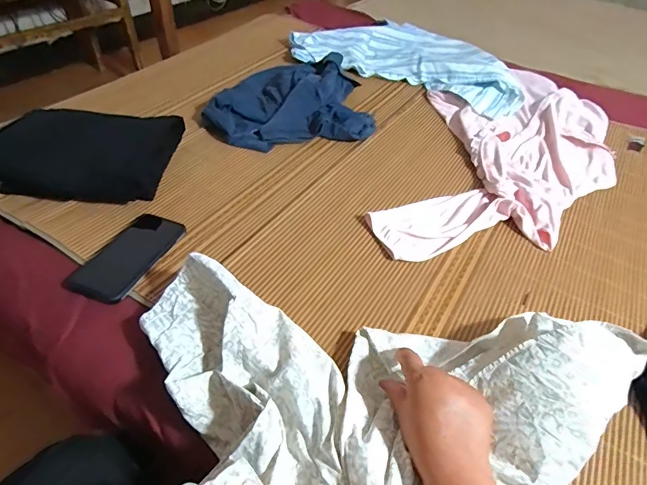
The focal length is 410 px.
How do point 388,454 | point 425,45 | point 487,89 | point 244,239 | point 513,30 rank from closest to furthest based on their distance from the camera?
point 388,454, point 244,239, point 487,89, point 425,45, point 513,30

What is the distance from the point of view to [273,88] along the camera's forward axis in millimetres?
888

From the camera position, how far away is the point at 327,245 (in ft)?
2.116

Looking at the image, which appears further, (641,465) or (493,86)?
(493,86)

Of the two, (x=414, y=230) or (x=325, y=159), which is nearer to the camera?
(x=414, y=230)

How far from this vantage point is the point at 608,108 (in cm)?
102.3

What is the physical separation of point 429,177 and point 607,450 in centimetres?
50.4

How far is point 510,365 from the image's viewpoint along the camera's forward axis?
42.6 cm

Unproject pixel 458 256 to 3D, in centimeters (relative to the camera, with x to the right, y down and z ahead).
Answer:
(21.1, 2.2, 64.4)

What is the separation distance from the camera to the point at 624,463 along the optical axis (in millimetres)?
449

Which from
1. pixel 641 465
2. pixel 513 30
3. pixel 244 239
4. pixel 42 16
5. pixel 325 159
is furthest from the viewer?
pixel 42 16

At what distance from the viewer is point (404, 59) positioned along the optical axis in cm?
107.9

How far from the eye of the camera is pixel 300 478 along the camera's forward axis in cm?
39.4

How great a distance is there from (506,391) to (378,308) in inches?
7.70

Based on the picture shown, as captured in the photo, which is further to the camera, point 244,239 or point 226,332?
point 244,239

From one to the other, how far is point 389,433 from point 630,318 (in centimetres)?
43.4

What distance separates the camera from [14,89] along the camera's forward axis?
168.7 centimetres

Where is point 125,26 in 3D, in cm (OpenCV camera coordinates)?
(-73.5, -80.3, 153.6)

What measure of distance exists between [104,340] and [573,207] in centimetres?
78.8

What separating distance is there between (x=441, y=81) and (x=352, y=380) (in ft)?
2.759

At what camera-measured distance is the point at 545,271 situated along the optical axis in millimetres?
643

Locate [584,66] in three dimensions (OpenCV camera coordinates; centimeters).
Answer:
(79.6, -53.5, 126.1)

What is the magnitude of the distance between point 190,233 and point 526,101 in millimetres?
842
